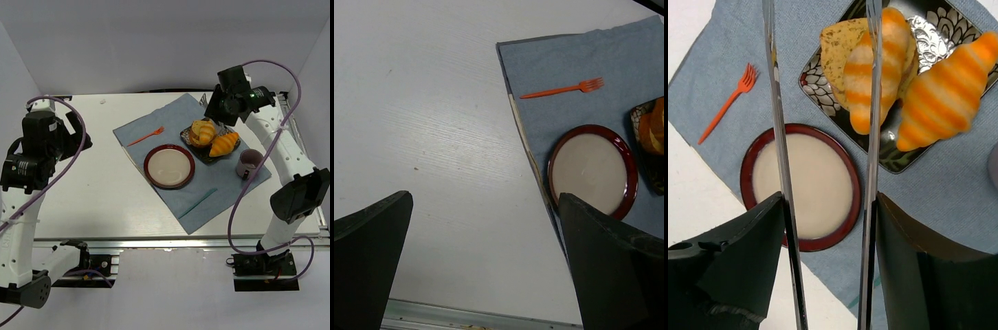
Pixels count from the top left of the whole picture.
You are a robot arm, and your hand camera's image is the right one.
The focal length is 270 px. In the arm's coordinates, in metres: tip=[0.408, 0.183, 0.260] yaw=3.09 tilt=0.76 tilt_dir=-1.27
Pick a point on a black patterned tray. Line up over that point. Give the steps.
Black patterned tray: at (896, 161)
Spot straight below the gripper: (890, 151)
Offset right in the picture ≈ 0.010 m
Offset up in the picture ≈ -0.013 m
Picture right, in the arm's axes = (cos(yaw), sin(yaw)) = (cos(3.09), sin(3.09)) = (-0.999, 0.052)
Picture up, in the arm's axes = (-sin(yaw), cos(yaw)) = (-0.052, -0.999)
Move = offset right × picture right + offset up × picture up = 0.010 × (-0.999, 0.052) + (-0.013) × (-0.052, -0.999) = (-0.009, 0.014) m
New position = tip + move = (0.408, 0.183) + (-0.009, 0.014) = (0.399, 0.197) m
Distance to move = √((-0.009)² + 0.014²) = 0.017 m
Lined up before moving (within 0.02 m)? 0.017 < 0.02, so yes
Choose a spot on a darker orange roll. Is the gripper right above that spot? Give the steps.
Darker orange roll: at (943, 90)
Spot straight below the gripper: (890, 151)
Offset right in the picture ≈ 0.061 m
Offset up in the picture ≈ 0.073 m
Picture right, in the arm's axes = (cos(yaw), sin(yaw)) = (cos(3.09), sin(3.09)) = (-0.999, 0.052)
Picture up, in the arm's axes = (-sin(yaw), cos(yaw)) = (-0.052, -0.999)
Move = offset right × picture right + offset up × picture up = 0.061 × (-0.999, 0.052) + 0.073 × (-0.052, -0.999) = (-0.065, -0.070) m
New position = tip + move = (0.408, 0.183) + (-0.065, -0.070) = (0.343, 0.113) m
Distance to move = √((-0.065)² + (-0.070)²) = 0.096 m
Lined up (within 0.02 m)? 0.096 ≥ 0.02, so no
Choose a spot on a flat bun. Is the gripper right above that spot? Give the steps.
Flat bun: at (835, 41)
Spot straight below the gripper: (890, 151)
Offset right in the picture ≈ -0.062 m
Offset up in the picture ≈ 0.132 m
Picture right, in the arm's axes = (cos(yaw), sin(yaw)) = (cos(3.09), sin(3.09)) = (-0.999, 0.052)
Picture up, in the arm's axes = (-sin(yaw), cos(yaw)) = (-0.052, -0.999)
Move = offset right × picture right + offset up × picture up = -0.062 × (-0.999, 0.052) + 0.132 × (-0.052, -0.999) = (0.055, -0.135) m
New position = tip + move = (0.408, 0.183) + (0.055, -0.135) = (0.463, 0.048) m
Distance to move = √(0.055² + (-0.135)²) = 0.146 m
Lined up (within 0.02 m)? 0.146 ≥ 0.02, so no
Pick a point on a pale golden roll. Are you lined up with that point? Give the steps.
Pale golden roll: at (858, 75)
Spot straight below the gripper: (890, 151)
Offset right in the picture ≈ -0.025 m
Offset up in the picture ≈ 0.087 m
Picture right, in the arm's axes = (cos(yaw), sin(yaw)) = (cos(3.09), sin(3.09)) = (-0.999, 0.052)
Picture up, in the arm's axes = (-sin(yaw), cos(yaw)) = (-0.052, -0.999)
Move = offset right × picture right + offset up × picture up = -0.025 × (-0.999, 0.052) + 0.087 × (-0.052, -0.999) = (0.020, -0.088) m
New position = tip + move = (0.408, 0.183) + (0.020, -0.088) = (0.428, 0.095) m
Distance to move = √(0.020² + (-0.088)²) = 0.090 m
Lined up (within 0.02 m)? 0.090 ≥ 0.02, so no
